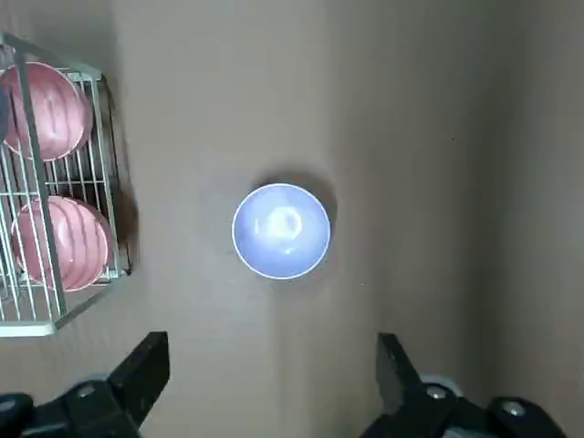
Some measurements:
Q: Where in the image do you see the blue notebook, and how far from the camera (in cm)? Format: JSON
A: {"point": null, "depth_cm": null}
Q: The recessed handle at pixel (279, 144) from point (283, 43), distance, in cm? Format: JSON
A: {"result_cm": null}
